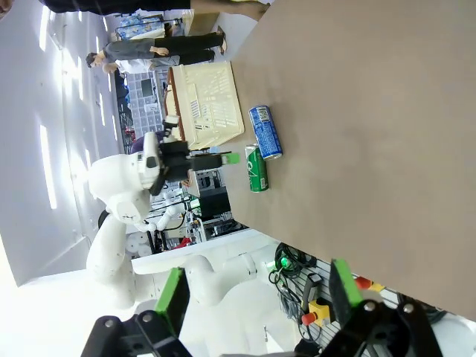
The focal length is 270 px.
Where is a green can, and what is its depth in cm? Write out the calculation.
Location: (251, 150)
Endpoints: (253, 144), (260, 191)
Apparent size = √((260 - 253)² + (191 - 144)²) = 48 px
True size ≈ 12.9 cm
Depth = focal length × true size / apparent size = 270 × 12.9 / 48 = 72.6 cm
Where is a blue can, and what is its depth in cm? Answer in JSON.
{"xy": [260, 114], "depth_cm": 63.1}
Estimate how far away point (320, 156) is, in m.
0.485
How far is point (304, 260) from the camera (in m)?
0.870
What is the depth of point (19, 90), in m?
2.119
